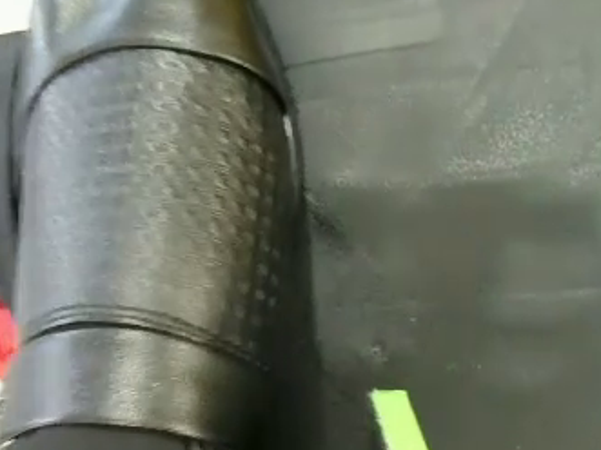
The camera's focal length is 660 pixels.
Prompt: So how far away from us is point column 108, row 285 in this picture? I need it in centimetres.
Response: 13.9 cm.

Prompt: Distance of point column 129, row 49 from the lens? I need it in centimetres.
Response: 16.2 cm.

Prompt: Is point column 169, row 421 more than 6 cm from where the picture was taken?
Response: Yes.

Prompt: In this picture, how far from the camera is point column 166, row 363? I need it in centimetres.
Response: 13.3 cm.

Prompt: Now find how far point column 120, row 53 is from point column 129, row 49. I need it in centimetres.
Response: 0.3 cm.

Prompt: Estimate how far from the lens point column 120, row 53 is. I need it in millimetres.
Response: 163 mm.

